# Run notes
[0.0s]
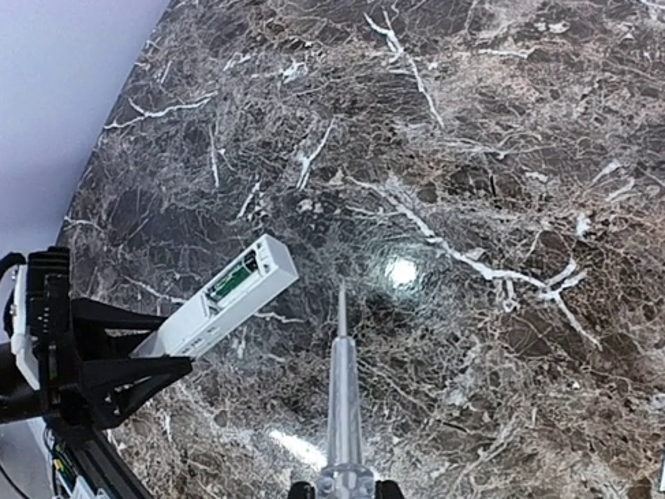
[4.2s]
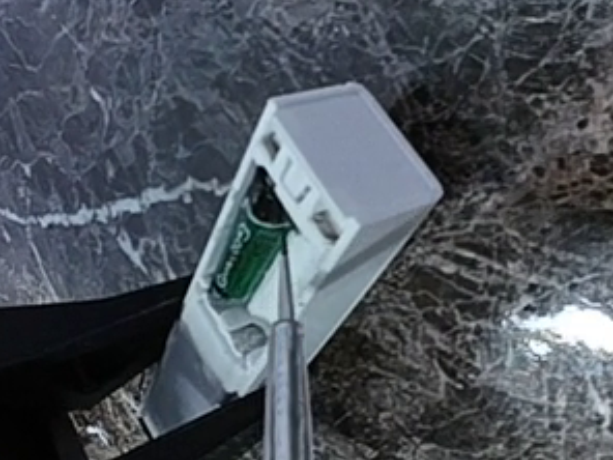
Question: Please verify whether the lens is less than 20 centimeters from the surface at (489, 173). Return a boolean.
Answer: true

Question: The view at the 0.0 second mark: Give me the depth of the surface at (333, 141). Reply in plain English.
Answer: Around 40.0 centimeters.

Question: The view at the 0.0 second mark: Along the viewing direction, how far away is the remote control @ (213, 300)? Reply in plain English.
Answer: I'd estimate 29.7 centimeters.

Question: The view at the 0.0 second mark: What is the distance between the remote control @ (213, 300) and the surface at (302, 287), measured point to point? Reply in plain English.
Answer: Approximately 9.5 centimeters.

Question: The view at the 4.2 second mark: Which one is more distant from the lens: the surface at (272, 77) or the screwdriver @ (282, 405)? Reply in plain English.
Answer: The surface at (272, 77).

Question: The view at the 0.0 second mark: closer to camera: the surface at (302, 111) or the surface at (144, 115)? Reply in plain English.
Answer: Closer: the surface at (302, 111)

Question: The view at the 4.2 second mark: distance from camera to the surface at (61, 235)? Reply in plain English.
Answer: Maybe 29.9 centimeters.

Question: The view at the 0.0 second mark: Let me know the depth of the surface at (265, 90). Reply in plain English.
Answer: Around 47.4 centimeters.

